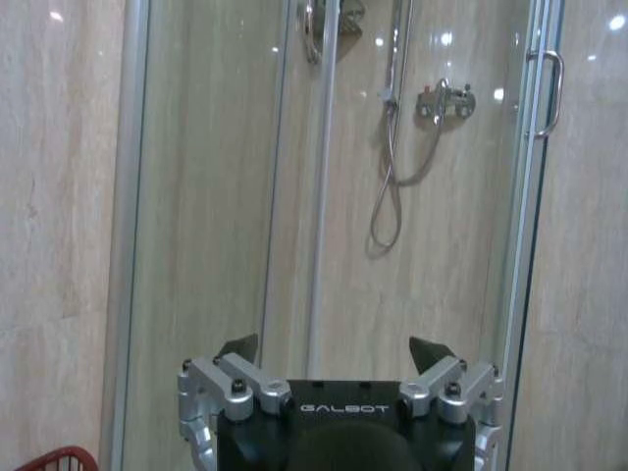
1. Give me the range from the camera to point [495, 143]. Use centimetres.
about 110.2 cm
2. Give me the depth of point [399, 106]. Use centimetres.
about 129.0 cm
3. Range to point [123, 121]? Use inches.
about 28.3 in
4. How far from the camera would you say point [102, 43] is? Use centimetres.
about 67.4 cm
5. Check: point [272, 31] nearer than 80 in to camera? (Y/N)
Y
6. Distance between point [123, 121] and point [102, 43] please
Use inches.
about 4.7 in
